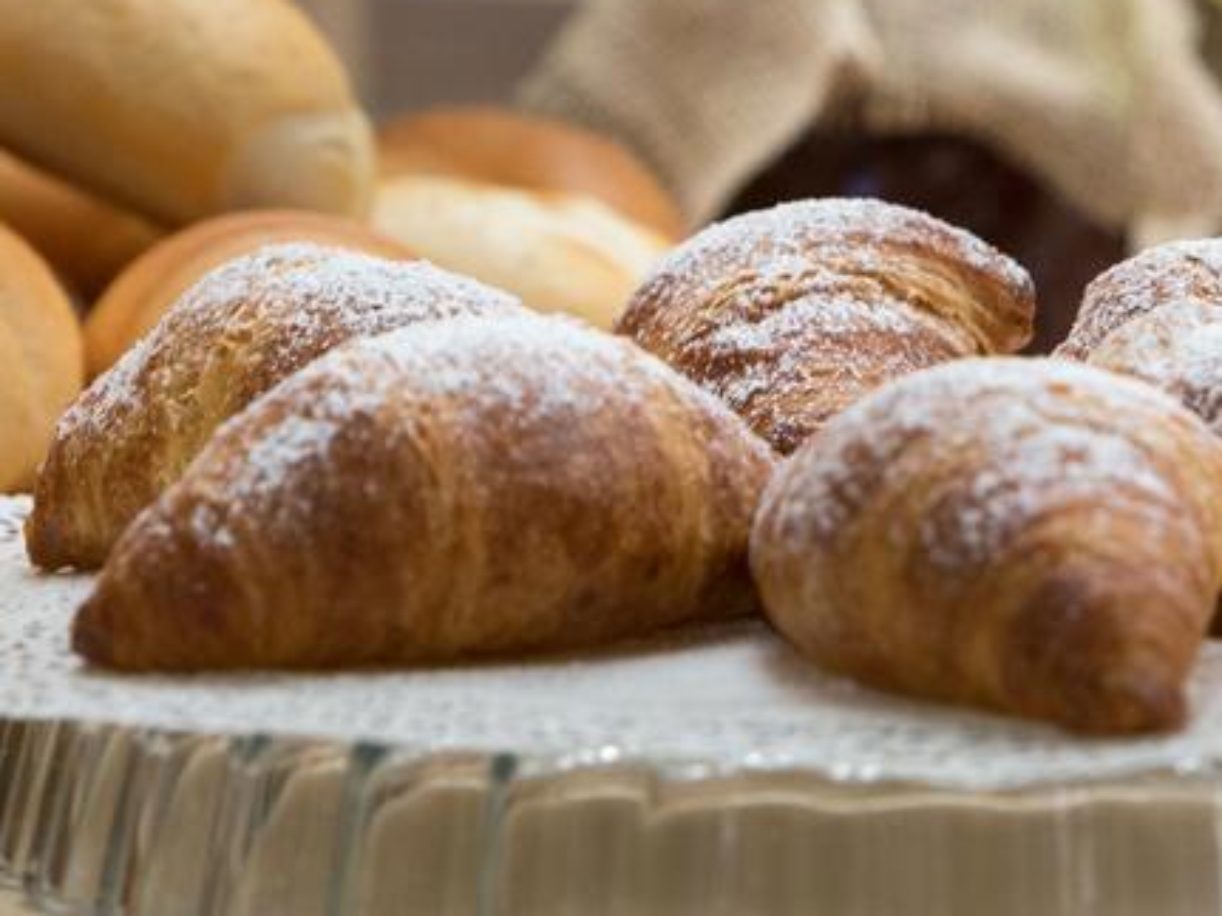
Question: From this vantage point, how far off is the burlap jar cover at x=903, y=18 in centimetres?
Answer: 125.6

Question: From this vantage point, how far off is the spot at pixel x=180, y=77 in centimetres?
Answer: 107.1

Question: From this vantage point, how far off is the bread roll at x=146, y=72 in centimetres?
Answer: 107.1

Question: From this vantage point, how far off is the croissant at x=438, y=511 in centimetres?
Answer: 81.5

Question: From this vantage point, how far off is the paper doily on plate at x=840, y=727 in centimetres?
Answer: 79.5

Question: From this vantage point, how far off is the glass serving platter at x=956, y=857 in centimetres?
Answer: 80.2

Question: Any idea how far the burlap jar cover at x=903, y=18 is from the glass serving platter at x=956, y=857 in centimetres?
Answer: 47.6

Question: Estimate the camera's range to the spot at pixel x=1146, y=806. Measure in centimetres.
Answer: 80.1

